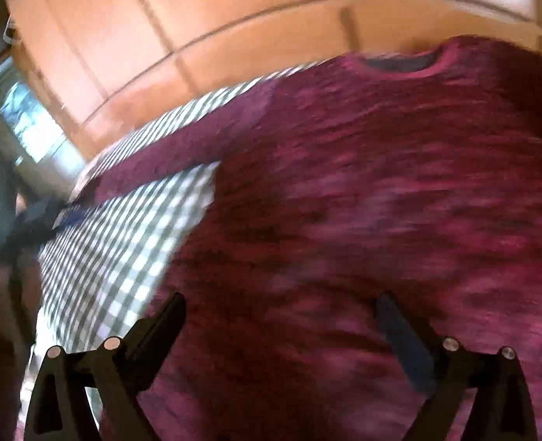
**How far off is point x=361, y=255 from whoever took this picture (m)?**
0.140 metres

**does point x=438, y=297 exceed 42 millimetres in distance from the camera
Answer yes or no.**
yes

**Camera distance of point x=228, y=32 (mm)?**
357 millimetres

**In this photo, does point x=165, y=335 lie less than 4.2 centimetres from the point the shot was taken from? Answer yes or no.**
no

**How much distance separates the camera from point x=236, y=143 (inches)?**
11.0 inches

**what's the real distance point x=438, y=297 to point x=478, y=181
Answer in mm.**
98 millimetres

